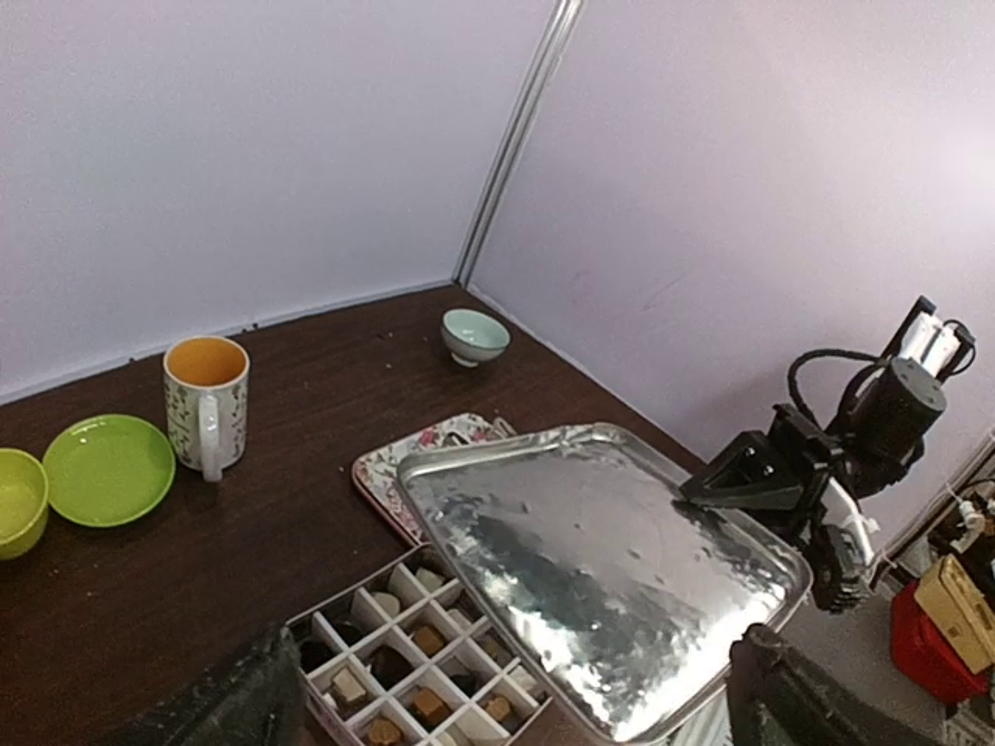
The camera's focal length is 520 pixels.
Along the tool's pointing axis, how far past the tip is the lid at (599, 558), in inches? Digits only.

5.0

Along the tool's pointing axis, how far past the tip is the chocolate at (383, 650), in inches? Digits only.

8.0

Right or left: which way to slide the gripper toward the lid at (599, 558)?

right

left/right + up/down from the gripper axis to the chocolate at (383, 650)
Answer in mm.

left by 110, down by 274

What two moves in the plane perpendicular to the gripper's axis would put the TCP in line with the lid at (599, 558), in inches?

right by 1.6, down by 3.5

